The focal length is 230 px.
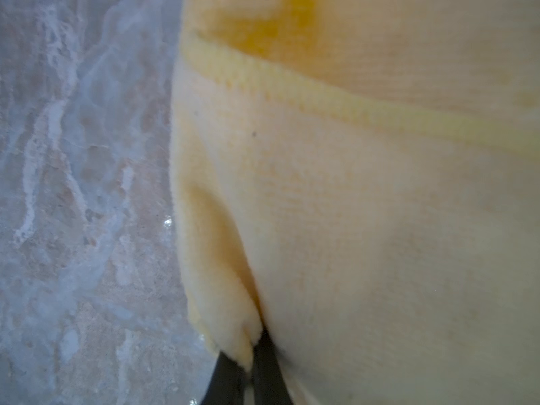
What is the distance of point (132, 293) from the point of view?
116 millimetres

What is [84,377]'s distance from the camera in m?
0.150

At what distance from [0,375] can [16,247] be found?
0.151 meters

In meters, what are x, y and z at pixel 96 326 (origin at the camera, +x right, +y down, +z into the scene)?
(-0.107, 0.071, 0.131)

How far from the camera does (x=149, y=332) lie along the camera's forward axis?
0.401 feet

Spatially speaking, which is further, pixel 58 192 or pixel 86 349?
pixel 86 349

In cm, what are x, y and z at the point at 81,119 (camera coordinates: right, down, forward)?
(-8.1, -3.3, 9.1)

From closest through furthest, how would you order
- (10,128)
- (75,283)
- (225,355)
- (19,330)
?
(225,355) < (10,128) < (75,283) < (19,330)

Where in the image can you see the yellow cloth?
(379, 228)

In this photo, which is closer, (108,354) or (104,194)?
(104,194)

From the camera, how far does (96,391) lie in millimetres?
153

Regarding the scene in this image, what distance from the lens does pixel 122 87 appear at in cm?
8.4

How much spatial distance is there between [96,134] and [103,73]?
0.024 m

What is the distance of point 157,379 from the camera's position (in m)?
0.134

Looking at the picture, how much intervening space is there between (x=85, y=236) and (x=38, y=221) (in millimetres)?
31

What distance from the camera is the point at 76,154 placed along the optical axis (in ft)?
0.317

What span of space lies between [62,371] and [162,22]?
0.731 ft

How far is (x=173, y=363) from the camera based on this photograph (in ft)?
0.414
